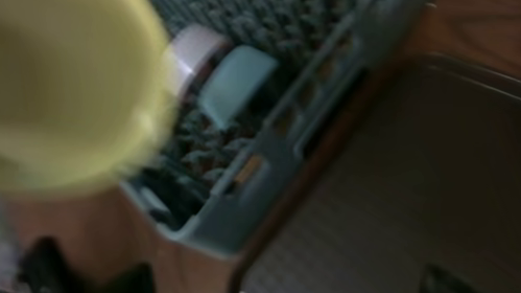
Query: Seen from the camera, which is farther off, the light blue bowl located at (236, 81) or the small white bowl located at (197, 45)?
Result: The small white bowl.
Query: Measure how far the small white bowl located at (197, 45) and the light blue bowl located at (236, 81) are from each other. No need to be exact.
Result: 4 in.
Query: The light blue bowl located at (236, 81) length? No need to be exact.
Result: 4 in.
